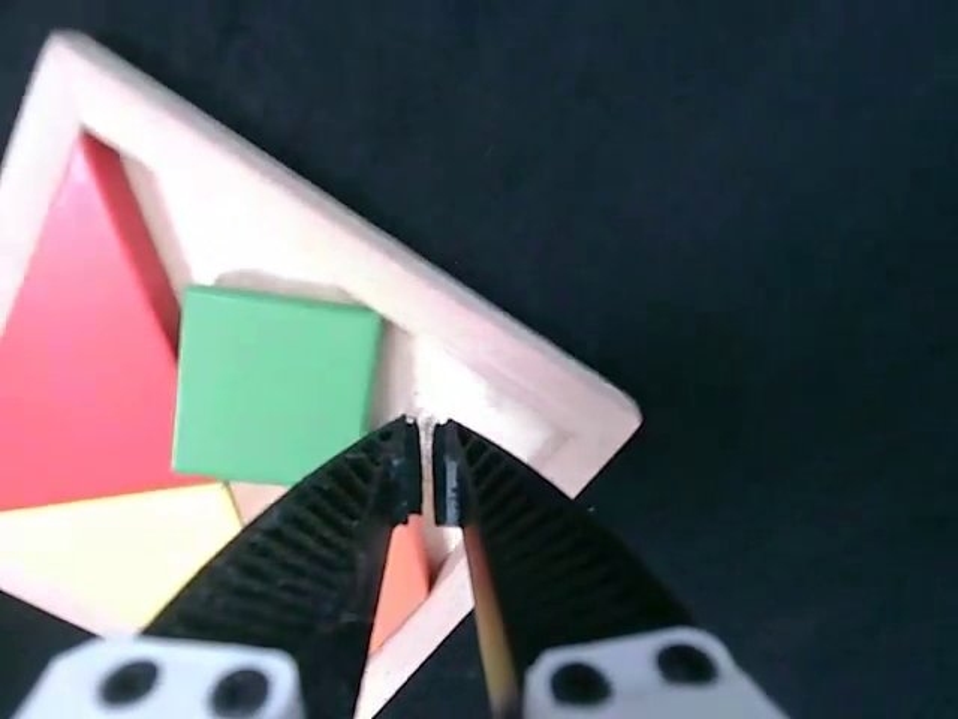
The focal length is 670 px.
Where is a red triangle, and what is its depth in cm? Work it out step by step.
Position in the image: (75, 361)
Opposite edges: (60, 186), (102, 497)
Apparent span = √((102 - 60)² + (497 - 186)²) = 314 px
True span ≈ 6.6 cm
Depth = focal length · true span / apparent span = 670 · 6.6 / 314 = 14.1 cm
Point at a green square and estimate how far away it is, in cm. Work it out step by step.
Position in the image: (273, 384)
Opposite edges: (179, 377), (370, 401)
Apparent span = √((370 - 179)² + (401 - 377)²) = 193 px
True span ≈ 3.7 cm
Depth = focal length · true span / apparent span = 670 · 3.7 / 193 = 12.8 cm
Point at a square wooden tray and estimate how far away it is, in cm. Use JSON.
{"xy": [494, 352], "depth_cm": 13.2}
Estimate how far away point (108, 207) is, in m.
0.122
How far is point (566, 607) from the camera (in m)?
0.086
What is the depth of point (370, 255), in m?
0.125
